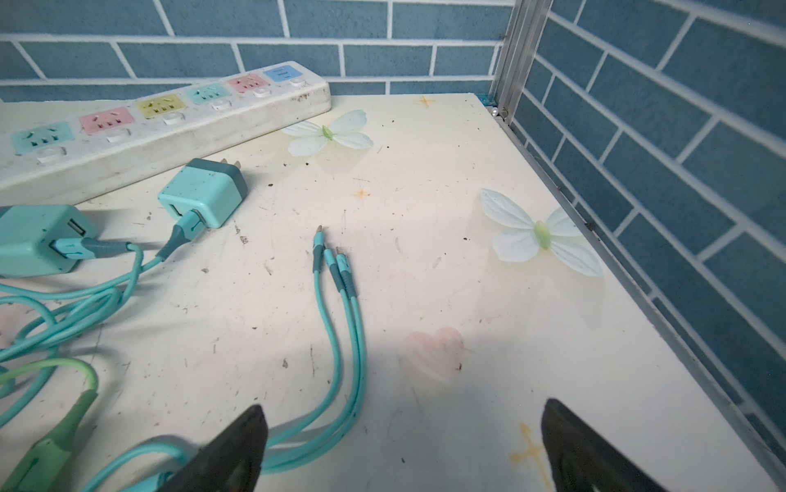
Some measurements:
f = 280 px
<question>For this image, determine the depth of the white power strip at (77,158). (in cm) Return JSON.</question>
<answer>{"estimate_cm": 21.2}</answer>
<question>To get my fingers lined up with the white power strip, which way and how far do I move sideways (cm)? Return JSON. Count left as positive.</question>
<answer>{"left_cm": 24.3}</answer>
